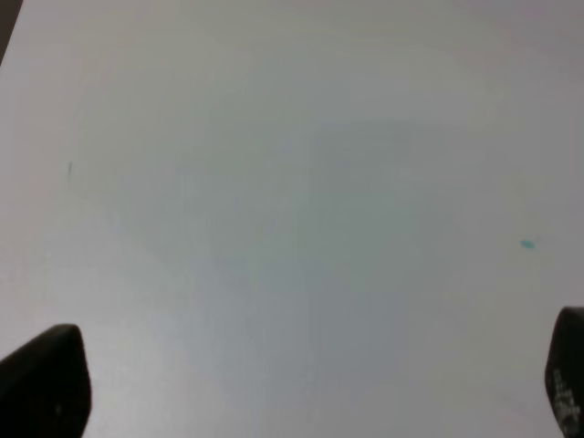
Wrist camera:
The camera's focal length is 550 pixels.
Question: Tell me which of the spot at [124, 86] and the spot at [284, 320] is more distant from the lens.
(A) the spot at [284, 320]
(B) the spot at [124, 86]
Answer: (B) the spot at [124, 86]

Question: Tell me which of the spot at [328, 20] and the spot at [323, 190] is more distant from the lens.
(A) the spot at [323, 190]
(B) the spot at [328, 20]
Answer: (B) the spot at [328, 20]

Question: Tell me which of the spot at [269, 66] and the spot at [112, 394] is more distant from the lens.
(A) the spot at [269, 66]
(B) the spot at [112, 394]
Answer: (A) the spot at [269, 66]

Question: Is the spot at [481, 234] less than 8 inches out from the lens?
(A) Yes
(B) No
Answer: (B) No

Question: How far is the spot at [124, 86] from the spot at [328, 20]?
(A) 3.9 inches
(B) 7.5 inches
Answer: (B) 7.5 inches

